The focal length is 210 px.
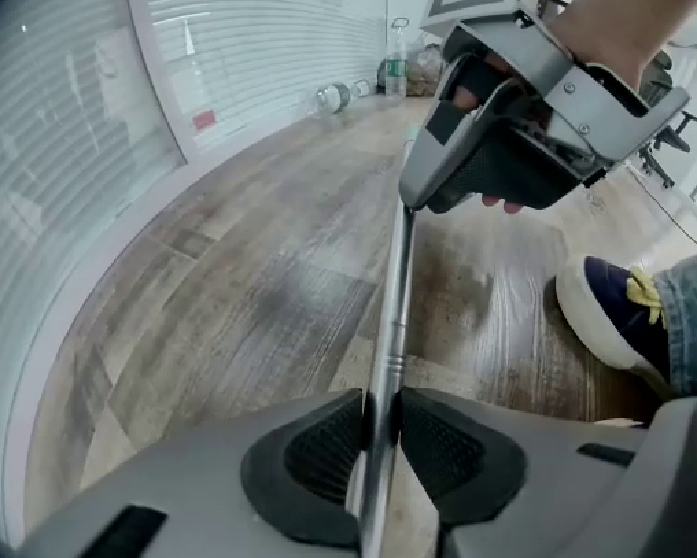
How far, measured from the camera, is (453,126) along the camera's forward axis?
0.296ft

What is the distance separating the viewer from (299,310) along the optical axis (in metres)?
0.159

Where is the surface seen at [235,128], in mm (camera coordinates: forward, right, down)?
(394, -265, -339)

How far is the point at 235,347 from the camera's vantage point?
0.478 feet

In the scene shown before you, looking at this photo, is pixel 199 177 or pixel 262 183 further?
pixel 199 177

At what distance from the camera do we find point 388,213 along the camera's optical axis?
8.63 inches

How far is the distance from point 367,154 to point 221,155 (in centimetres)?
32.0

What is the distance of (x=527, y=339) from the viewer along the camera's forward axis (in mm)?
121

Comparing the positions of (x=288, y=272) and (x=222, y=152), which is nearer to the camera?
(x=288, y=272)

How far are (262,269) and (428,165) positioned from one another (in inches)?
6.34

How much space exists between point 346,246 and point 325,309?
0.067 metres

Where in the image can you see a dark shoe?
[613, 317]

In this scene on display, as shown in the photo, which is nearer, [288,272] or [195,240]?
[288,272]

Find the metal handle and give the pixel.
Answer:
[394, 307]

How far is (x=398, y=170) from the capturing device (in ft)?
0.914

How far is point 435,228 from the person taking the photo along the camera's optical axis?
20.0 cm

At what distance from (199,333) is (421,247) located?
0.691 feet

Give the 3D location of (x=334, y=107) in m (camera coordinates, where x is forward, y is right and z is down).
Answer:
(0.560, -0.062, -0.544)

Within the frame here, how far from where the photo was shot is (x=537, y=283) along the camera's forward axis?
5.80 inches
